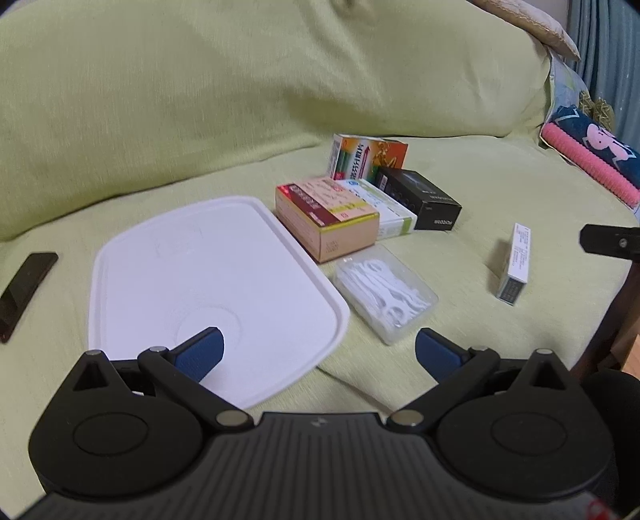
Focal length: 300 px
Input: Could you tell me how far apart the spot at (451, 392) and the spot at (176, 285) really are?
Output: around 0.273 meters
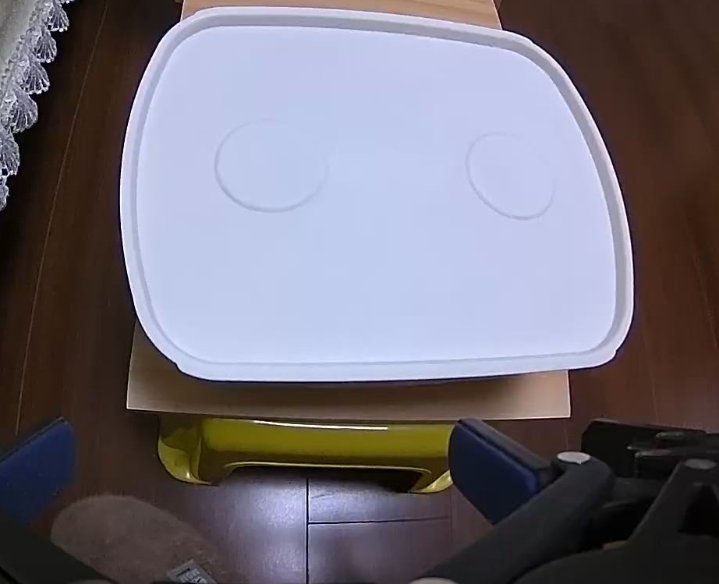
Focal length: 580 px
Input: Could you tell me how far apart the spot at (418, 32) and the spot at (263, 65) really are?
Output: around 0.109 meters
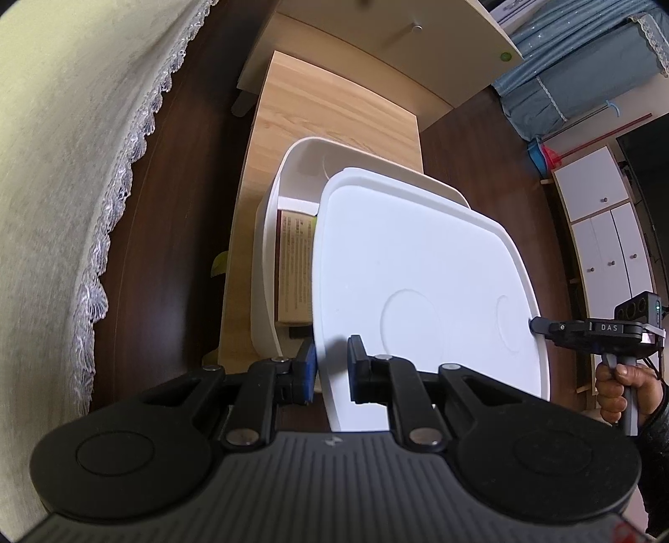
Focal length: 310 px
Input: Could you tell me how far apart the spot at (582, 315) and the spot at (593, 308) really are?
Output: around 0.133 meters
